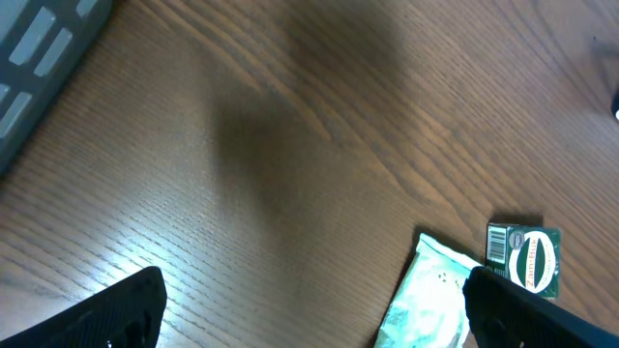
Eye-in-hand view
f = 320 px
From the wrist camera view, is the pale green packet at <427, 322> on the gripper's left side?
No
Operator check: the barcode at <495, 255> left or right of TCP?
The side of the gripper that the barcode at <495, 255> is on is the right.
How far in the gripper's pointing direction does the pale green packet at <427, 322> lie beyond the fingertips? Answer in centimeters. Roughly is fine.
The fingertips would come level with the pale green packet at <427, 322> after a forward move of 9cm.
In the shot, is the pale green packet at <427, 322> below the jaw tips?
Yes.
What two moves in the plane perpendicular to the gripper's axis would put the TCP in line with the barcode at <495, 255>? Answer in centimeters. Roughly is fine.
In the end effector's frame, pointing the fingers straight at the barcode at <495, 255> calls for a shift of 16cm right and 12cm down.
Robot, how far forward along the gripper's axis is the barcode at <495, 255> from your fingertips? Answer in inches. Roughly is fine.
For the fingertips to be even with the barcode at <495, 255>, the arm must advance 6in.
